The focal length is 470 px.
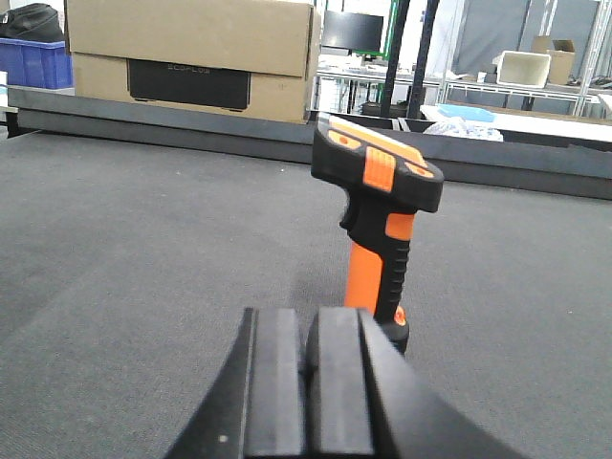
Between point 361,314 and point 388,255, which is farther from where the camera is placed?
point 388,255

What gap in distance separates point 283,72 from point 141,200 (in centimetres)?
42.0

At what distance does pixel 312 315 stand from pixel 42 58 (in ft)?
5.339

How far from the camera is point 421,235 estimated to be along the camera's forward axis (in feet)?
2.116

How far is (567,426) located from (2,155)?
0.912 meters

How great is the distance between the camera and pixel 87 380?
1.090ft

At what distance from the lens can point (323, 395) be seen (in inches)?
3.43

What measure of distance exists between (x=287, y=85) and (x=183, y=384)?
733 mm

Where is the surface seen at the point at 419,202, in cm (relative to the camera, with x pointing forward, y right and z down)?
(32.5, 7.8, -0.9)

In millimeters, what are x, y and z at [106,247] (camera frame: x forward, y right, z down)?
(529, -222, 35)

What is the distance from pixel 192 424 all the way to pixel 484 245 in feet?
2.024

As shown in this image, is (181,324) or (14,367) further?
(181,324)

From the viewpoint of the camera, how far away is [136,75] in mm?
968

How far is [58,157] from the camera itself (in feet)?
2.793

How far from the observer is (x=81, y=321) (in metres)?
0.394

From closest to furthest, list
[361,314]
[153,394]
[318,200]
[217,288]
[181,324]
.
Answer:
[361,314] < [153,394] < [181,324] < [217,288] < [318,200]

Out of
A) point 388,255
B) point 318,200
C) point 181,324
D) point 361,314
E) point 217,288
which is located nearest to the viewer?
point 361,314

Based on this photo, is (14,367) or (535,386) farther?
(535,386)

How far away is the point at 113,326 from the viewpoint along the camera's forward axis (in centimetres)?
39.3

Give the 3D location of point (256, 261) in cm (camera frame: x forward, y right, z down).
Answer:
(53.0, -5.5, 5.1)

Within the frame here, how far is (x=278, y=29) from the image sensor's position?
3.000 feet

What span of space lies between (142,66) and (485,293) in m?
0.792

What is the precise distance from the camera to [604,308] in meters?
0.500
